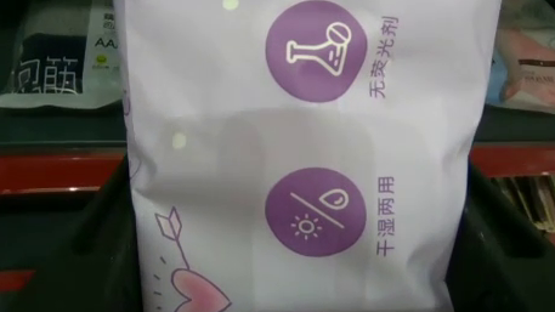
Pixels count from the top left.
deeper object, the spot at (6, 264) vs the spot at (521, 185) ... spot at (521, 185)
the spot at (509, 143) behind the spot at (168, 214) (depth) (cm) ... 35.1
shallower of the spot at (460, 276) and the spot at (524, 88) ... spot at (460, 276)
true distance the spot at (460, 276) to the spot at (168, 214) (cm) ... 6.9
